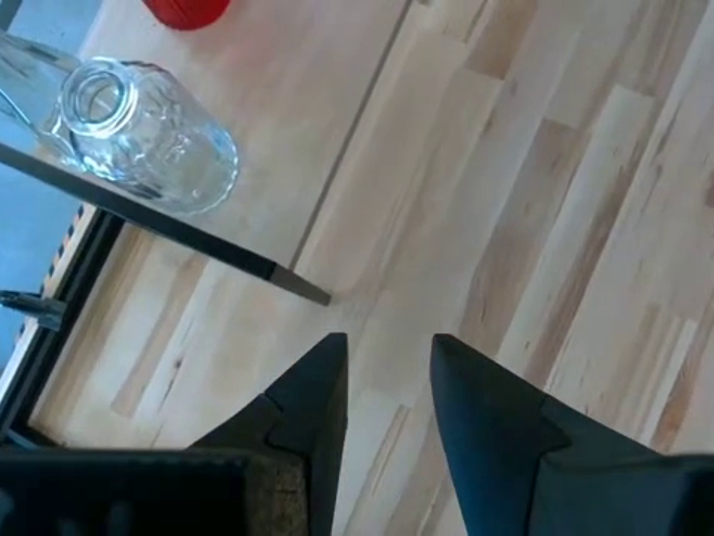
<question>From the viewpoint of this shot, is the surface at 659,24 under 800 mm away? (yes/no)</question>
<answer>yes</answer>
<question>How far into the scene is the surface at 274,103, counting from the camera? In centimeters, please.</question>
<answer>29.7</answer>
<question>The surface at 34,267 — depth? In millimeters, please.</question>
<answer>1407</answer>
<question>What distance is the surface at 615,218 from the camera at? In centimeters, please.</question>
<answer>40.3</answer>
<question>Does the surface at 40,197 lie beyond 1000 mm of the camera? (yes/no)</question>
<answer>yes</answer>
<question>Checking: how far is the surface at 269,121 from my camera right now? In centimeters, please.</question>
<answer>29.6</answer>
